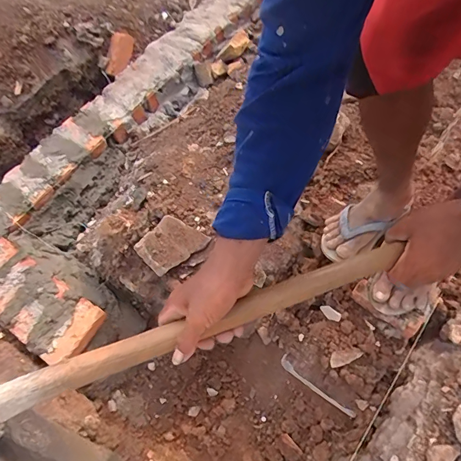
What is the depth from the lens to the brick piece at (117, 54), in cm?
136.5
